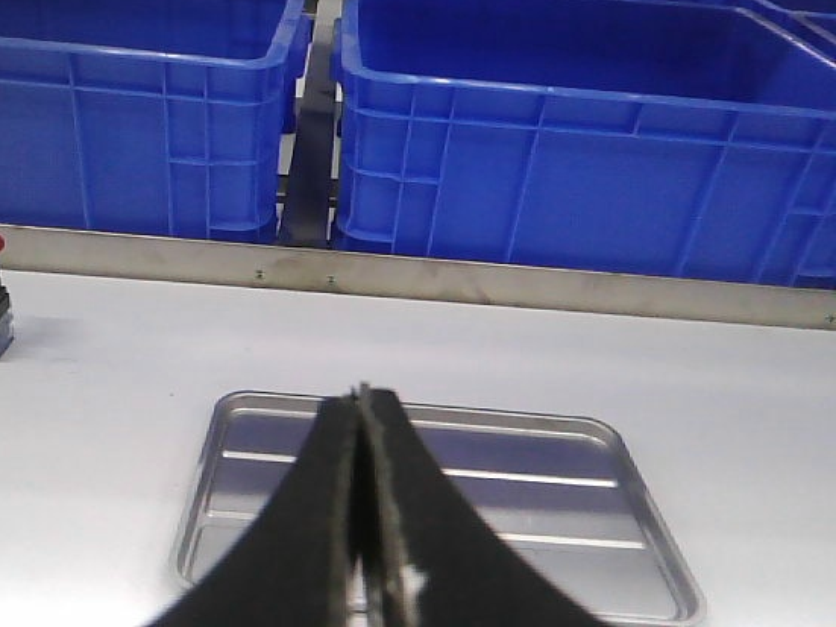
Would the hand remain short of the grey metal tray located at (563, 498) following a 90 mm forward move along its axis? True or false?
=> true
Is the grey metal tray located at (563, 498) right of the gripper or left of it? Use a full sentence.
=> With respect to the fingers, the grey metal tray located at (563, 498) is located on the right.
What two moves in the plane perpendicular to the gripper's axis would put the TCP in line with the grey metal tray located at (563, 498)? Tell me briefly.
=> Go 110 mm to the right and 193 mm down.
